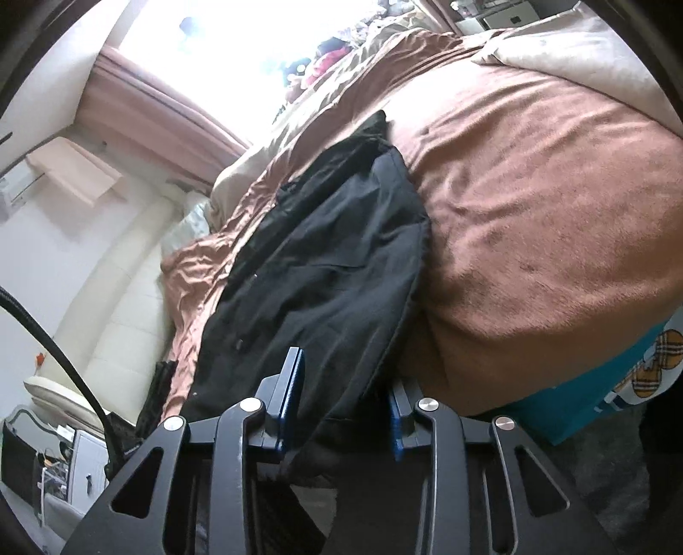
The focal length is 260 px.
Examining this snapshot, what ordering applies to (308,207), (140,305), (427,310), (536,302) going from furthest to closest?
(140,305)
(308,207)
(427,310)
(536,302)

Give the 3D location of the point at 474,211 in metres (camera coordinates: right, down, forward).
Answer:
(0.106, -0.066, 0.183)

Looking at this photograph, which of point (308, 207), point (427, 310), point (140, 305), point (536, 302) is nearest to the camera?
point (536, 302)

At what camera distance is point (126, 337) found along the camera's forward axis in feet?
3.241

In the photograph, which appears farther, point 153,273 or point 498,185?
point 153,273

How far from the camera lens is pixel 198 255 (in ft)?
3.683

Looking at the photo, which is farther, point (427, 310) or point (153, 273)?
point (153, 273)

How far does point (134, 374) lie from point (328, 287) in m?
1.216

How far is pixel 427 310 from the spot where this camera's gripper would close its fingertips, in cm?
7.5

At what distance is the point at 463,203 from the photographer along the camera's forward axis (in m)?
0.195

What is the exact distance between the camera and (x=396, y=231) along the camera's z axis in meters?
0.226

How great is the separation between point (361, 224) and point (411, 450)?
9.20 inches

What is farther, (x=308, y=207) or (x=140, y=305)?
(x=140, y=305)

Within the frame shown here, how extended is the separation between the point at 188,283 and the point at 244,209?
42.1 cm

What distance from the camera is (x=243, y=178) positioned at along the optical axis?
120.4cm

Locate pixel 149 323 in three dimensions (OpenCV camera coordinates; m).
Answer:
(-0.994, 0.149, 1.118)

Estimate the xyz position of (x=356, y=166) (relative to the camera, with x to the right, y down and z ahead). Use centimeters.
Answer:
(2.6, -20.2, 38.1)

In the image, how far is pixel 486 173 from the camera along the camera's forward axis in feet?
0.641

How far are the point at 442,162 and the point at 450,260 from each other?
14.6 centimetres

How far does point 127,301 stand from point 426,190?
1.513m

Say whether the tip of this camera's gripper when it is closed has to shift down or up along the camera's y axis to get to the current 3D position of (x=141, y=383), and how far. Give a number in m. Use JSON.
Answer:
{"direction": "down", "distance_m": 0.372}

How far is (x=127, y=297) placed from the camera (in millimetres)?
1110

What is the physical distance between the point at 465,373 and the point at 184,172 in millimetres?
2031

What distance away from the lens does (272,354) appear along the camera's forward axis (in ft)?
0.773

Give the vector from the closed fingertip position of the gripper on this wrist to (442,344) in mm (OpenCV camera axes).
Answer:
(62, -6, 23)

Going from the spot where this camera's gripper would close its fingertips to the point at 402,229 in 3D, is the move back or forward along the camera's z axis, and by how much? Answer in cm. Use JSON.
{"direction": "forward", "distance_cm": 9.5}

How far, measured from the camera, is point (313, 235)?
309 mm
